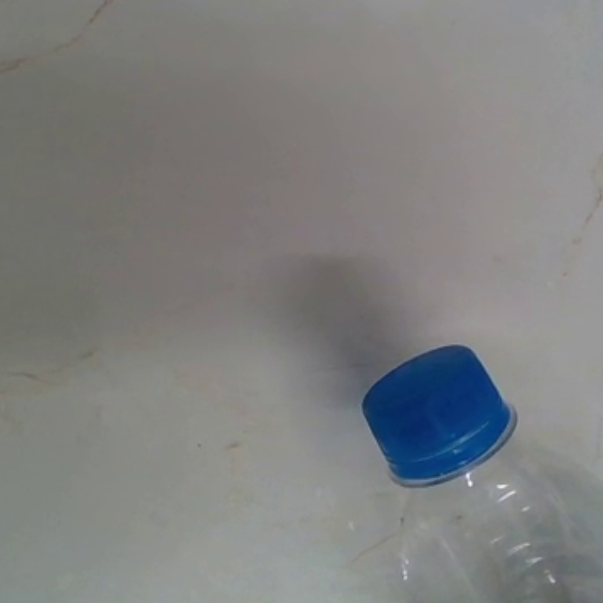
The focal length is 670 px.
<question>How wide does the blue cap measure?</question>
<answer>~2.9 cm</answer>
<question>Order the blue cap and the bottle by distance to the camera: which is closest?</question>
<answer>the blue cap</answer>
